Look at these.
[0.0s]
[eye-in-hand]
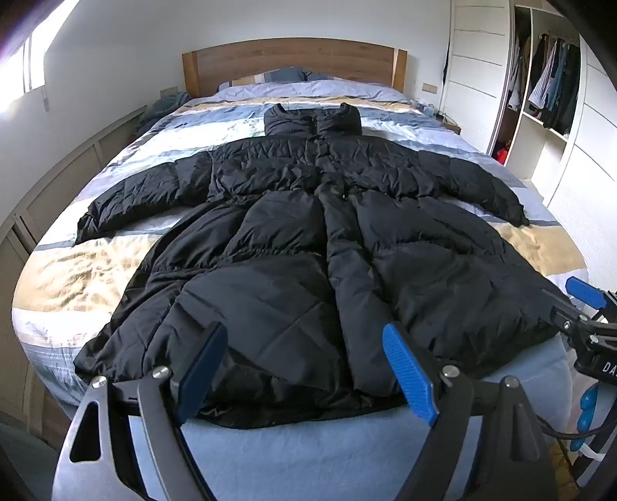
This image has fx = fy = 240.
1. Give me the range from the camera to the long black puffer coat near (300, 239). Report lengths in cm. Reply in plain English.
The long black puffer coat near (300, 239) sits about 28.5 cm away.
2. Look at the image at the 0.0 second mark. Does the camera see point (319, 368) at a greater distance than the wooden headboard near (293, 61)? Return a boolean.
false
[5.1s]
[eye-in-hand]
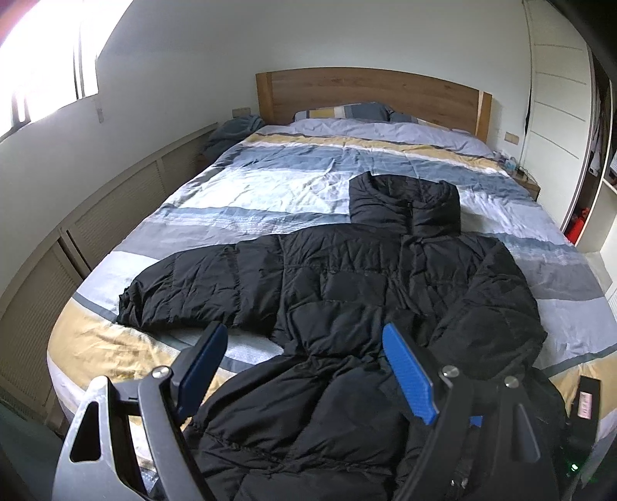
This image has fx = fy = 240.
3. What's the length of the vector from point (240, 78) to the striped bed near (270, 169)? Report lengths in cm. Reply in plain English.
It's about 128.8 cm.
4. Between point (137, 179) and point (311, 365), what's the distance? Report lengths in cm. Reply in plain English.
Roughly 146.3 cm in a straight line.
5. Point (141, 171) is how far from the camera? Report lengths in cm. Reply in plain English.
The camera is 113.5 cm from point (141, 171).
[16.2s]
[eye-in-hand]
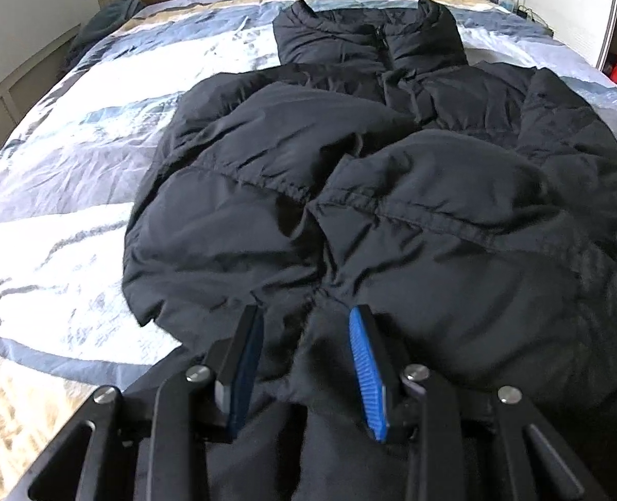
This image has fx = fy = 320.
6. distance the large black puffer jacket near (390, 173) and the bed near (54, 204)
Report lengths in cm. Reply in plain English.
I get 39.9 cm.
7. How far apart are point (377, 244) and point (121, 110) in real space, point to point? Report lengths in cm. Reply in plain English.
Just about 51.3 cm.
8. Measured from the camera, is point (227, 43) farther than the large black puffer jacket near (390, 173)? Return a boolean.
true
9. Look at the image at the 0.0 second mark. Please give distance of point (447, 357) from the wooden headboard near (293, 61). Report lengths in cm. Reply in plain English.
Around 208.0 cm.
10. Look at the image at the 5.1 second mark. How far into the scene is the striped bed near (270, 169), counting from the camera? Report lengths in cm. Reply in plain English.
I'd estimate 92.7 cm.
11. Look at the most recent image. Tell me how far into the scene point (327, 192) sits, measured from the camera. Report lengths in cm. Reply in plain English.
That's 16.3 cm.
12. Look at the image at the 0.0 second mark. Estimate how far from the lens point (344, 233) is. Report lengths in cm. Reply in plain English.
Roughly 29.2 cm from the viewpoint.
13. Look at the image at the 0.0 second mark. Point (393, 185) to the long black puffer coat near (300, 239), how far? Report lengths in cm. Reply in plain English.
About 22.2 cm apart.
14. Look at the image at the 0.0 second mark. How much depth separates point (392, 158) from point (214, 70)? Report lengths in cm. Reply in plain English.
Around 85.9 cm, I think.
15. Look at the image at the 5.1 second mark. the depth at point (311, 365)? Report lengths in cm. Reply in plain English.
Looks like 28.7 cm.
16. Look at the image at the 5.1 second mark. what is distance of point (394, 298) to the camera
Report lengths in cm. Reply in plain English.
Its depth is about 37.8 cm.
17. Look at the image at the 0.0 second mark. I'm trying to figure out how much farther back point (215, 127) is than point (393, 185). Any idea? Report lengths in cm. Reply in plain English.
Close to 43.4 cm.
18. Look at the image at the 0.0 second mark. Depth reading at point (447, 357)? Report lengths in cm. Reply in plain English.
16.2 cm.
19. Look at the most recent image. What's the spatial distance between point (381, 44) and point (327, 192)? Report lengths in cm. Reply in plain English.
About 34.6 cm.
